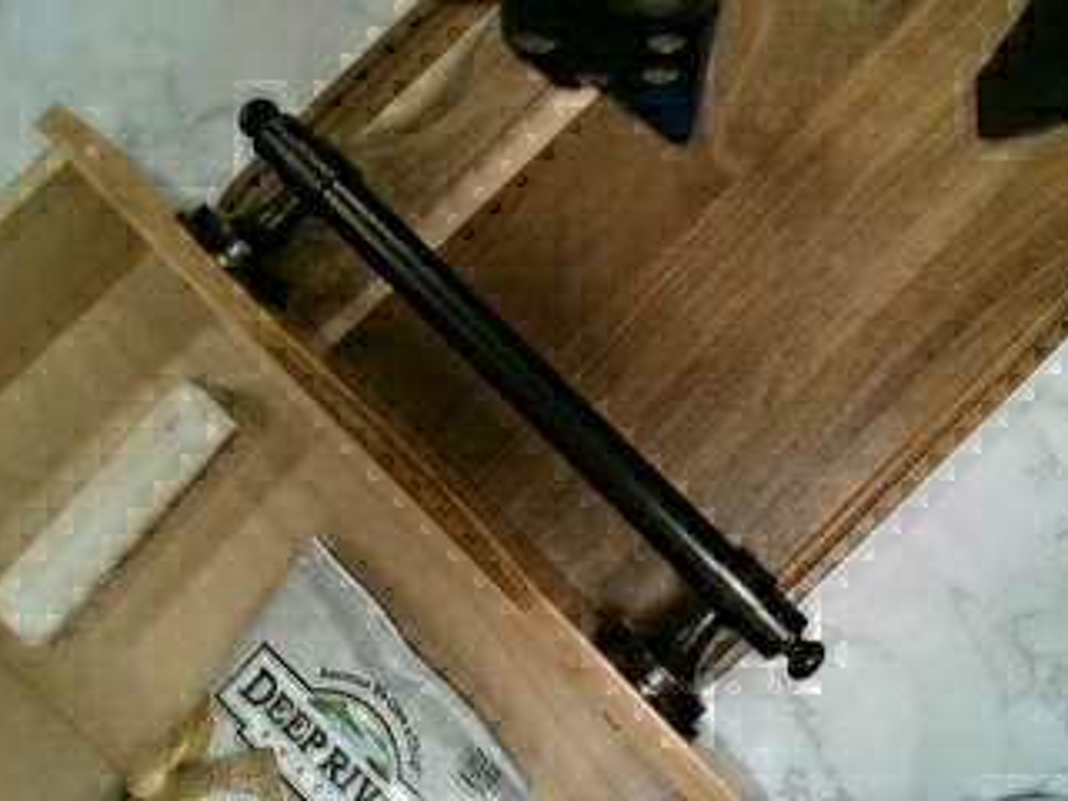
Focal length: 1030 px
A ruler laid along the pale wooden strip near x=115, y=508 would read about 11.4 cm.
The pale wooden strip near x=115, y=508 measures 2.9 cm across.
